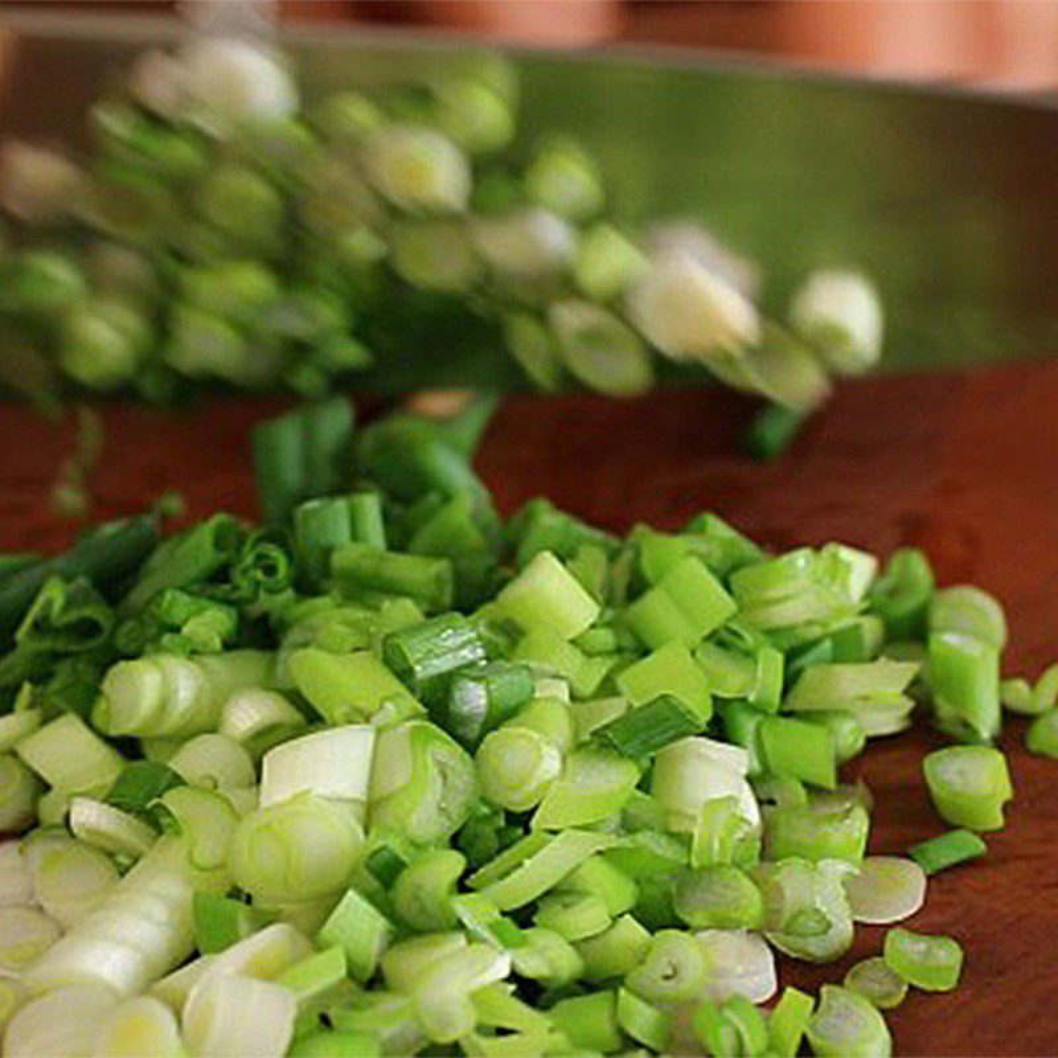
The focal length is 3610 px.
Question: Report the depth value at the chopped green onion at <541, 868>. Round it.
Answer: 37 centimeters

